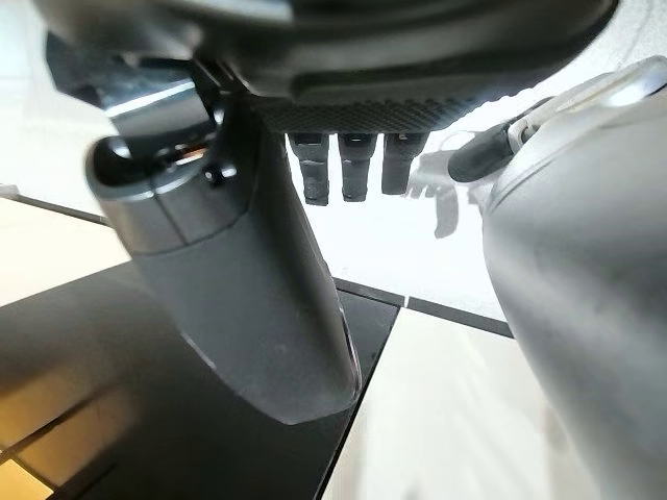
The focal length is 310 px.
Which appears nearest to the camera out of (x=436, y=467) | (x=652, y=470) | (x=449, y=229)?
(x=652, y=470)

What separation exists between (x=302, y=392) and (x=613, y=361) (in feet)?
0.358

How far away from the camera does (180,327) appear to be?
6.9 centimetres

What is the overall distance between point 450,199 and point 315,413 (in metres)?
0.605

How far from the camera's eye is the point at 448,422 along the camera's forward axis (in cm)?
41.6

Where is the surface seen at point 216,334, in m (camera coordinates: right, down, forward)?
(-0.026, 0.017, 0.070)

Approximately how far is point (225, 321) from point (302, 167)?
10.1cm

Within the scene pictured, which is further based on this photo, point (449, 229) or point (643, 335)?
point (449, 229)

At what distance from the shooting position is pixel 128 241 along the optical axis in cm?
5.9

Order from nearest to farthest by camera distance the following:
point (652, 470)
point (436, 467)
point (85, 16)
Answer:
point (85, 16)
point (652, 470)
point (436, 467)

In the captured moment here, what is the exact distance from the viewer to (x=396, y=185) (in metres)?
0.162

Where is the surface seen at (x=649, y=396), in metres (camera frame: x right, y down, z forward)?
(0.102, 0.044, 0.102)

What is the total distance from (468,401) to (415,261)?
0.315 metres

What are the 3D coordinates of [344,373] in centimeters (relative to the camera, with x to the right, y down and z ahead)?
(0.3, 3.6, 10.0)

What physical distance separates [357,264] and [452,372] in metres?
0.319

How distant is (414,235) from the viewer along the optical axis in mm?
679

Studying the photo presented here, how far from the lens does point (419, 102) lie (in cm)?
6.1

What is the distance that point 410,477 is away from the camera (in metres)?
0.344

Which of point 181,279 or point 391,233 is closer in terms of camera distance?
point 181,279

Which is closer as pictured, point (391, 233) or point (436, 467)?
point (436, 467)

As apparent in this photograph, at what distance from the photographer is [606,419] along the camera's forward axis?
116mm

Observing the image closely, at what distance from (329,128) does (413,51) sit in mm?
31

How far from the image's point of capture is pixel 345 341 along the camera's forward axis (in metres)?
0.101
